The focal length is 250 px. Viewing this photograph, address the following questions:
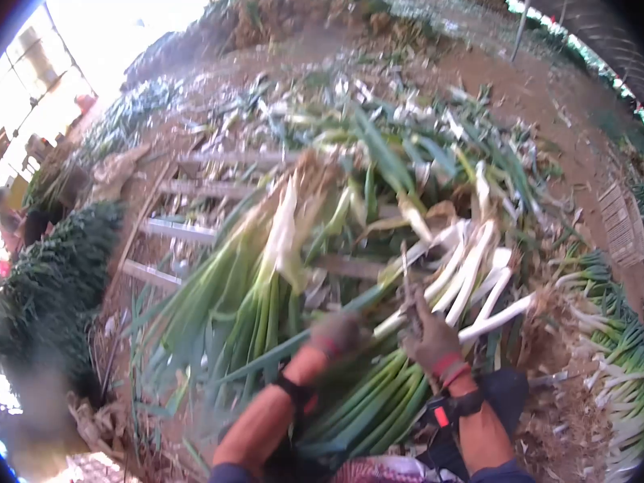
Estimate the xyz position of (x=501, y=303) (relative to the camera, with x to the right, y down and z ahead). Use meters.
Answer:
(0.636, 0.207, 0.686)

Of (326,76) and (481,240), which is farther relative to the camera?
(326,76)

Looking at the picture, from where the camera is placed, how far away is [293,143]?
1114 mm

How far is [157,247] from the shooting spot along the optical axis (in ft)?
3.69

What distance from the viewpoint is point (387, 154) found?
707 mm

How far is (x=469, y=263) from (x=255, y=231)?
1.777ft

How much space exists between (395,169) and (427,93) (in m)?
1.11

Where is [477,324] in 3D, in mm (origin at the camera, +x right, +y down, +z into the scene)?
(348, 179, 449)

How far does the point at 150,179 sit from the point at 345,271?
1505mm

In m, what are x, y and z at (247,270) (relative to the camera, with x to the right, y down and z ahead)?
(-0.180, 0.069, 0.579)

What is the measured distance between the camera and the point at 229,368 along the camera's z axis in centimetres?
49.7

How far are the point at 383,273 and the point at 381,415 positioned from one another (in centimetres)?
32.5

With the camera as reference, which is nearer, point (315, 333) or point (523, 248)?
point (315, 333)

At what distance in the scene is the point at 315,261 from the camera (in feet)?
2.68

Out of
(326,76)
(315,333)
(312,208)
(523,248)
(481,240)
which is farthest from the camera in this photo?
(326,76)

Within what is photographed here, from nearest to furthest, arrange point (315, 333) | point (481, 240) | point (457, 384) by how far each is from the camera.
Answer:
point (457, 384) → point (315, 333) → point (481, 240)

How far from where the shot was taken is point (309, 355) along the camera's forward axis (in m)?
0.36

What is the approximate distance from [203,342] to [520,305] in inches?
28.90

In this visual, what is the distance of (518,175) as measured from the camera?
3.011 ft

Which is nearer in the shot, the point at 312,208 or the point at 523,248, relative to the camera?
the point at 312,208

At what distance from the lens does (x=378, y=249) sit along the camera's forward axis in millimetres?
824

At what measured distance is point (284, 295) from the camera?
0.57m

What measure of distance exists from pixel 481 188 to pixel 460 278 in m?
0.29
